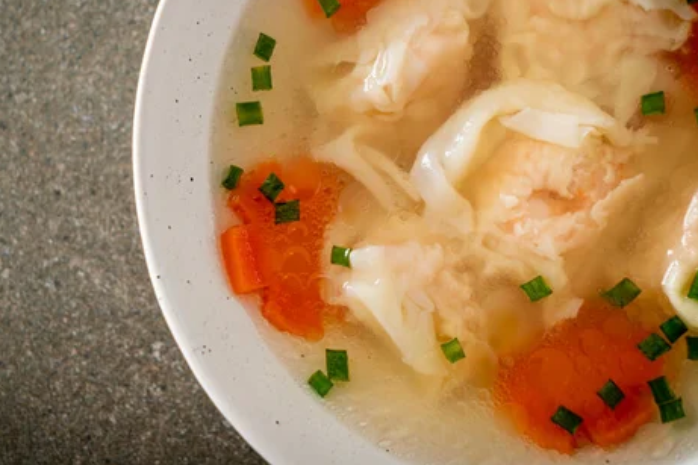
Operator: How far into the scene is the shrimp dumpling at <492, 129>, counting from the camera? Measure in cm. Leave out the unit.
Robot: 28.6
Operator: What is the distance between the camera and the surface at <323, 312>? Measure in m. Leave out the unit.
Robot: 0.289
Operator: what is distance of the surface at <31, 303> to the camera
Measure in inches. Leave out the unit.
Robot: 12.8
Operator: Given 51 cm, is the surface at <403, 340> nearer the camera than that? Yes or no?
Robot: Yes.
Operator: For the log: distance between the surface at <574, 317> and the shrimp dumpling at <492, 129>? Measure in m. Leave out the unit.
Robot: 0.041
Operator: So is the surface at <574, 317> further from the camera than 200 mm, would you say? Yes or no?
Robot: Yes.
